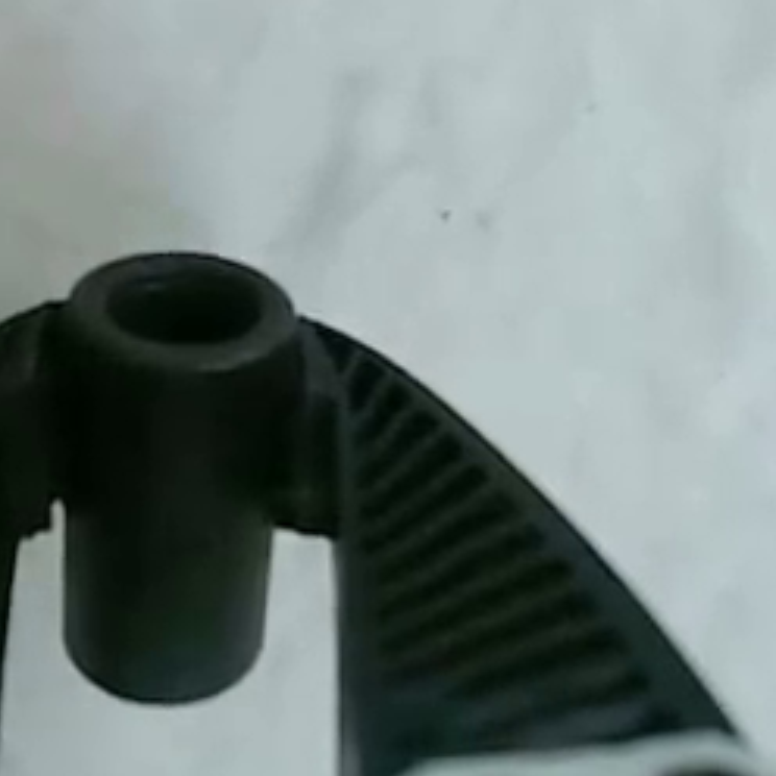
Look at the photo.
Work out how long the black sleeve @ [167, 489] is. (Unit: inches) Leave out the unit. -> 1.6
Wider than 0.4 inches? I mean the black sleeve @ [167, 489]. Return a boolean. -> True
